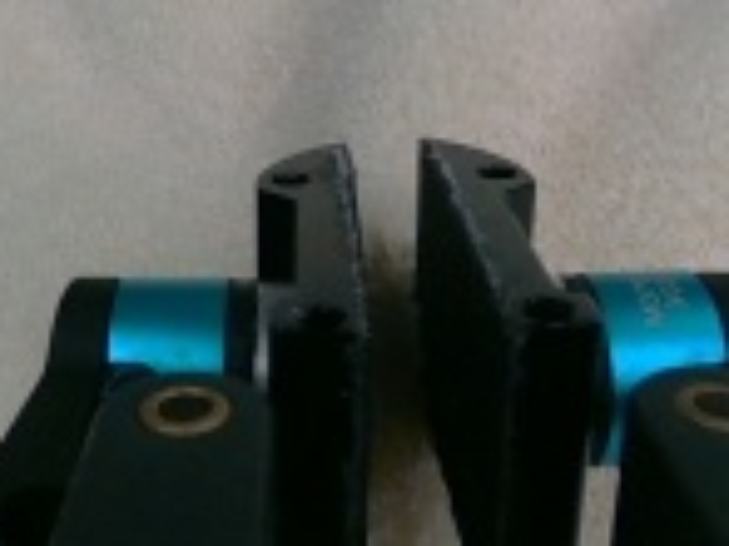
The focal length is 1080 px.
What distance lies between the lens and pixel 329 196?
0.097m

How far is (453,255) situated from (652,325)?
1.9 centimetres

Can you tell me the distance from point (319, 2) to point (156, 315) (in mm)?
98

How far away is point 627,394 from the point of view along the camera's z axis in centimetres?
8.1

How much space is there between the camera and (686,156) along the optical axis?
0.498ft

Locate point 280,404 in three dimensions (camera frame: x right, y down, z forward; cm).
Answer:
(-0.6, 0.9, 7.9)

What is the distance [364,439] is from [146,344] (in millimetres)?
18

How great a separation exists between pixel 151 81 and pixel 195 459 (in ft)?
0.366

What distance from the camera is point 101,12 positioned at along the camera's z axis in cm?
17.1

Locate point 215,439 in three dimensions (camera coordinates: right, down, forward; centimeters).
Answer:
(-0.9, 1.0, 6.6)

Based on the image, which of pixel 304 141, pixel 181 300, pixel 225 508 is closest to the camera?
pixel 225 508

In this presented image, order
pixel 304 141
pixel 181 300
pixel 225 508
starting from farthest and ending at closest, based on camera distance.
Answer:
pixel 304 141, pixel 181 300, pixel 225 508

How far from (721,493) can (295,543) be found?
32 mm

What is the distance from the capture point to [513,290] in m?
0.083

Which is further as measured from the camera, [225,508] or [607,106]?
[607,106]

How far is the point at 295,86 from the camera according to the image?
163 mm

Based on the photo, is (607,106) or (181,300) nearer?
(181,300)

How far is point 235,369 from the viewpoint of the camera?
0.081 meters

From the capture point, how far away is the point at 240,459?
0.064 m

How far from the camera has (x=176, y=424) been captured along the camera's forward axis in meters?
0.067

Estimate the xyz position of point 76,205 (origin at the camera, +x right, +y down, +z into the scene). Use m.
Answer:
(-0.043, -0.010, 0.157)

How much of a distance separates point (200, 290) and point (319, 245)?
0.011 meters
